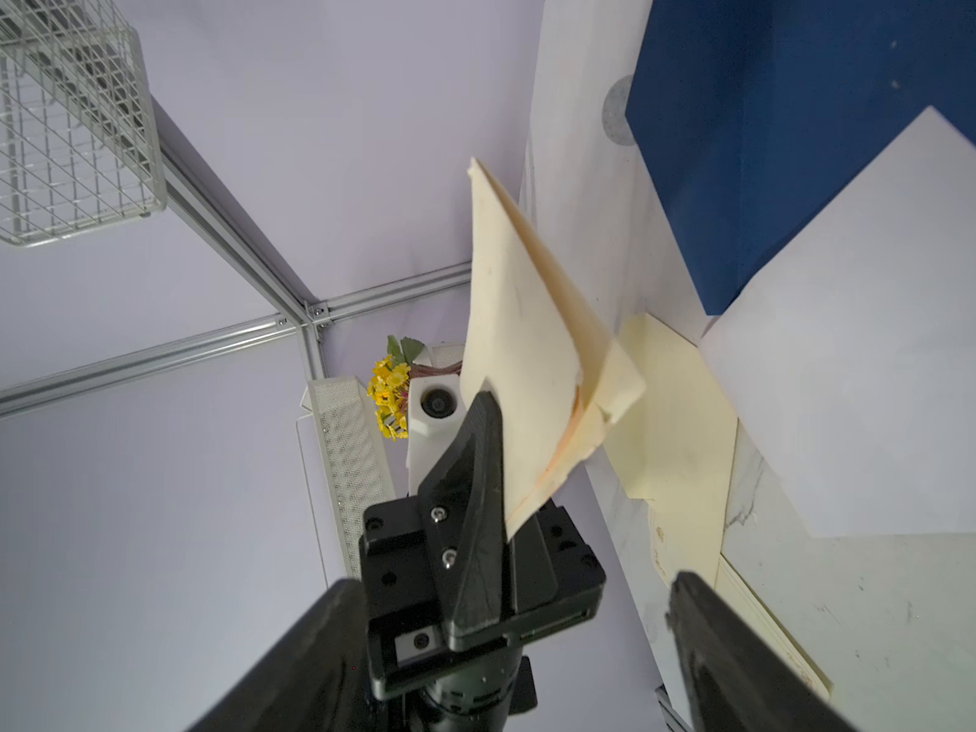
Does the robot need to move its hand up or down, as its camera sees things, to point at the paper at (x=908, y=355)?

up

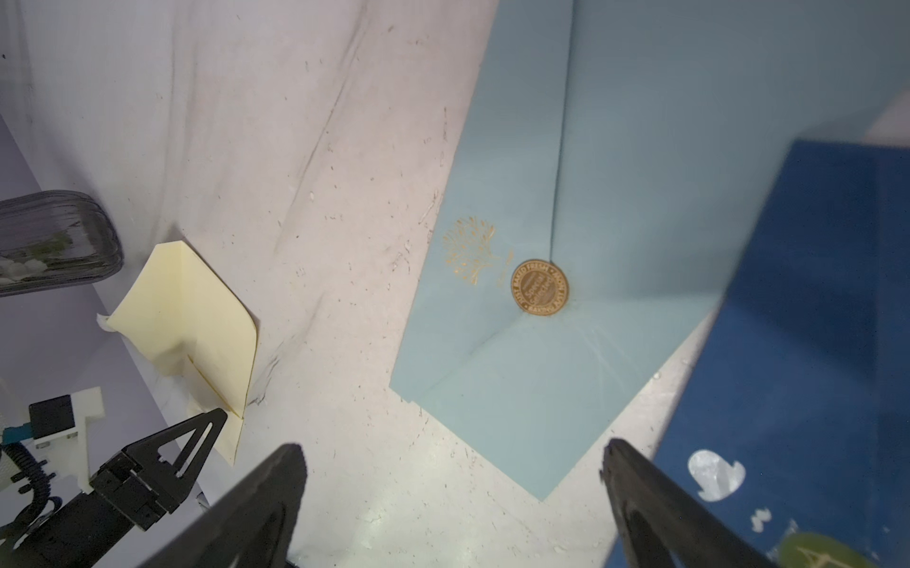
Does the robot need to move its hand up or down, as its camera sees things, to point at the light blue envelope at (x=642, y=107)?

up

